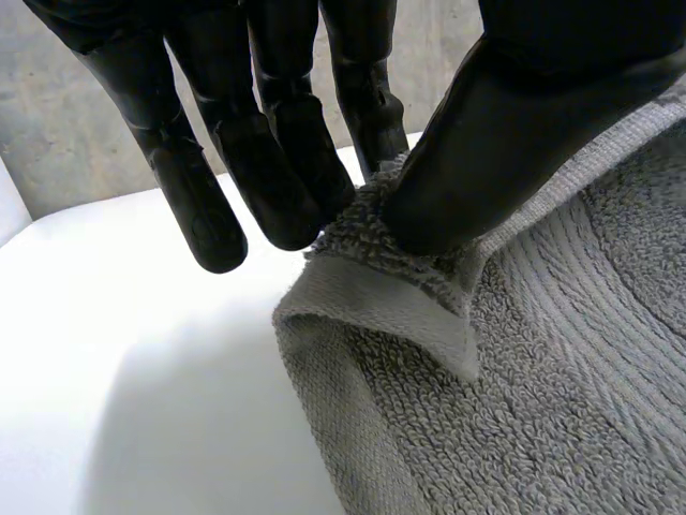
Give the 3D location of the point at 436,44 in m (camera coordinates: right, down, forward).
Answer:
(0.131, -0.306, 0.591)

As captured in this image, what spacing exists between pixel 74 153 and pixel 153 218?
0.19 metres

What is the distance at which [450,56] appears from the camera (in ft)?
1.98

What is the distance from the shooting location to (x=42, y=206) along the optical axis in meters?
0.52

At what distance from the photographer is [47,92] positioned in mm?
481

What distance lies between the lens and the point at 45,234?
1.423ft

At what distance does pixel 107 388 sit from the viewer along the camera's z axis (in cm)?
19.3

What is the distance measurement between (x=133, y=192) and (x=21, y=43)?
0.624ft

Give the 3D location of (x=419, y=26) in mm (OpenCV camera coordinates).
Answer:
(104, -323, 576)

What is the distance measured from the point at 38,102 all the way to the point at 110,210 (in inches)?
6.04

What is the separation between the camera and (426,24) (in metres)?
0.58

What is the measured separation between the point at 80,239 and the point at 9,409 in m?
0.24

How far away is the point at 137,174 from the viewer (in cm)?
54.0

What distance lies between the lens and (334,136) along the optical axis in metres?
0.60

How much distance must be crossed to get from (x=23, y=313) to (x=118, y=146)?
314 millimetres

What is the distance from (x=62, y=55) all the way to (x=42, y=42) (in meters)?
0.02

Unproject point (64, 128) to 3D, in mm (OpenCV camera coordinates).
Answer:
(-334, -159, 499)

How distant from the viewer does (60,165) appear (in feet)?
1.68
